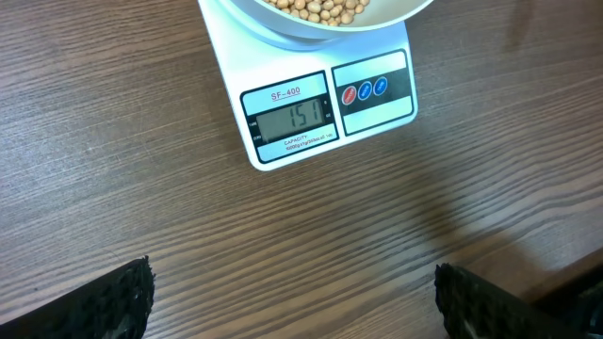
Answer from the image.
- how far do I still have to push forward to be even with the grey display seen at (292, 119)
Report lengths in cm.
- 15.6 cm
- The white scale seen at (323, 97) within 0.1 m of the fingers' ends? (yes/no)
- No
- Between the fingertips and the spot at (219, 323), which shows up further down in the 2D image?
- The spot at (219, 323)
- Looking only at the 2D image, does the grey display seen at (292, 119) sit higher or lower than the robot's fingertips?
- Higher
